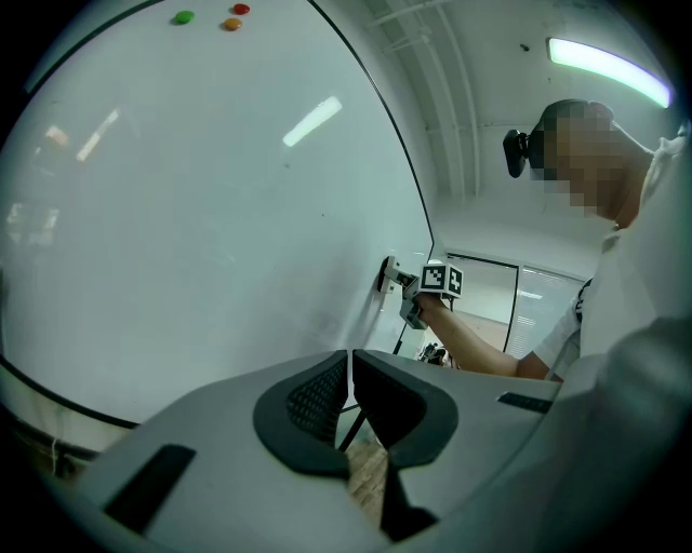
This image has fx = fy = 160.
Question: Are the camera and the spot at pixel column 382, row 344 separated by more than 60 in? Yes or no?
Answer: No.

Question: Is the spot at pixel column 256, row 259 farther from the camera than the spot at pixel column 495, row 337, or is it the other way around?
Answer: The spot at pixel column 495, row 337.

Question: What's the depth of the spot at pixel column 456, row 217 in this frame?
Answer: 82.5 in.

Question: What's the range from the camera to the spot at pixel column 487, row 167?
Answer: 63.7 in.

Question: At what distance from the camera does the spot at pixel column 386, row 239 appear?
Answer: 18.4 in.

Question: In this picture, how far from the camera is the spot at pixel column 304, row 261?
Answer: 10.9 in.

